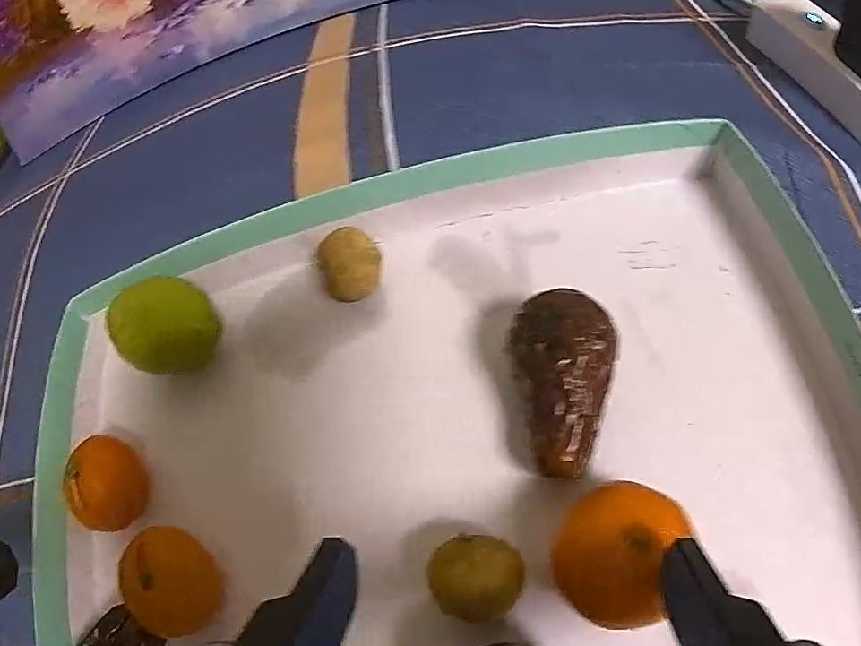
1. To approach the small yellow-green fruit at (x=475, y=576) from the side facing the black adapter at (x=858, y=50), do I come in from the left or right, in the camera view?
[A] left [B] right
[B] right
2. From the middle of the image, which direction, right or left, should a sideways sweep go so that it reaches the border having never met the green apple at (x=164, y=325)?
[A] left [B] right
[B] right
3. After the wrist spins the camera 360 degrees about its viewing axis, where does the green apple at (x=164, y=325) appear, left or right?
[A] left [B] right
[A] left
